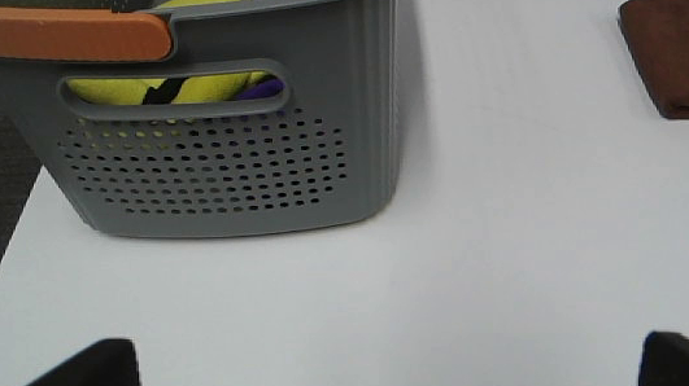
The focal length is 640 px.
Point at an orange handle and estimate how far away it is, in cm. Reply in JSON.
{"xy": [72, 34], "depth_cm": 29.4}
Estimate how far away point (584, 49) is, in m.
0.554
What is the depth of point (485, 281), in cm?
41.0
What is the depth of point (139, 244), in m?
0.442
